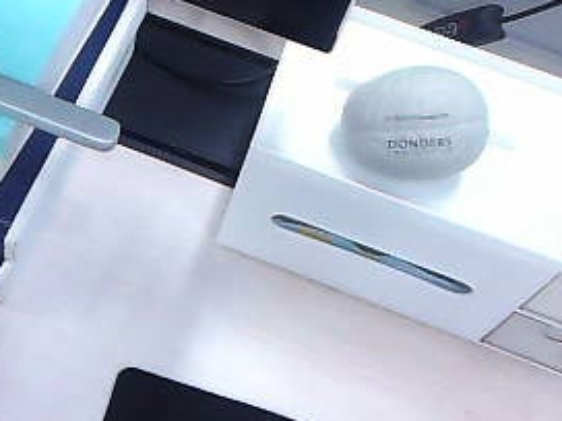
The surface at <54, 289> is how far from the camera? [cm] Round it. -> 56 cm
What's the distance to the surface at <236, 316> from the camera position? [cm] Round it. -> 58 cm
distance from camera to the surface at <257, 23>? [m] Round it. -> 0.45 m
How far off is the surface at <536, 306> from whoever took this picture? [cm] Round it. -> 56 cm
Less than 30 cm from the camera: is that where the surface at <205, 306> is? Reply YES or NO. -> NO
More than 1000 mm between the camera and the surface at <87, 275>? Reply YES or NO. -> NO
